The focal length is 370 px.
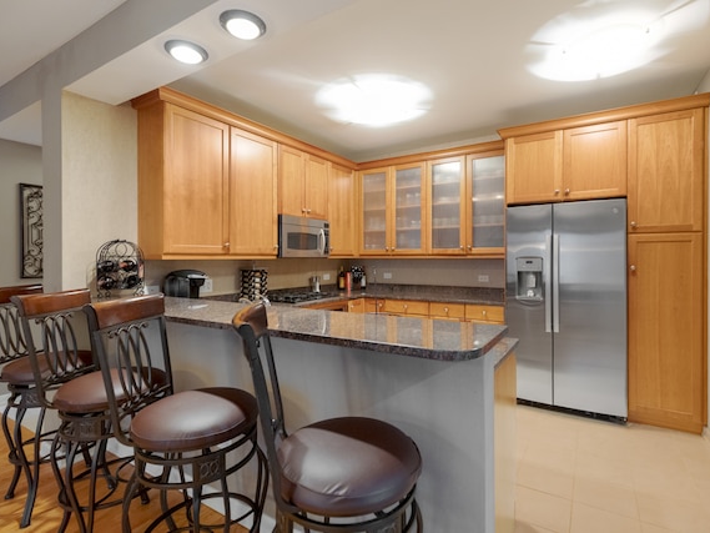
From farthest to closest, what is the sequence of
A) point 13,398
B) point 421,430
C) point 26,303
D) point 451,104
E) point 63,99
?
point 451,104
point 63,99
point 13,398
point 26,303
point 421,430

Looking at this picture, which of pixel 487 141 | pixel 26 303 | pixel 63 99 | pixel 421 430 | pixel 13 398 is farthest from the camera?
pixel 487 141

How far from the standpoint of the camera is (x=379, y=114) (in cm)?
352

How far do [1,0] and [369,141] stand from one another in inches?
124

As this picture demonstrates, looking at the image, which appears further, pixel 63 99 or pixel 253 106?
pixel 253 106

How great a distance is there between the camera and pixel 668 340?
2.73m

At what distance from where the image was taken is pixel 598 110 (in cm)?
324

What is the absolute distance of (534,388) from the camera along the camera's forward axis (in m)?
3.17

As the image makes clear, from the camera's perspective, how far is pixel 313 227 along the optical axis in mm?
3883

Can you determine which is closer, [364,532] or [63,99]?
[364,532]

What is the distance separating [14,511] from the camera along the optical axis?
2004mm

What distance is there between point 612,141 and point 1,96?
4820mm

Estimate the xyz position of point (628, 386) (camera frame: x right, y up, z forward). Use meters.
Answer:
(2.15, -0.94, 2.85)

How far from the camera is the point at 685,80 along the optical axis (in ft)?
9.08

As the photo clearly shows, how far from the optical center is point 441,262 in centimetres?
443

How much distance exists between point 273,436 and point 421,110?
3188 millimetres

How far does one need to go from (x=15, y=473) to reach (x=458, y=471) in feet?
7.89

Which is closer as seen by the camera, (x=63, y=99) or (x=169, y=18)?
(x=169, y=18)

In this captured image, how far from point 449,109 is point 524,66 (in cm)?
86

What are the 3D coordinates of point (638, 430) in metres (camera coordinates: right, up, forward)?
(2.16, -1.24, 2.76)

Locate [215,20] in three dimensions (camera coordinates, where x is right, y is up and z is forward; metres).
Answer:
(-0.62, 1.09, 1.68)

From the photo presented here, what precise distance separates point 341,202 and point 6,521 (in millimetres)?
3539

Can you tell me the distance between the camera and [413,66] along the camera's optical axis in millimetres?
2650
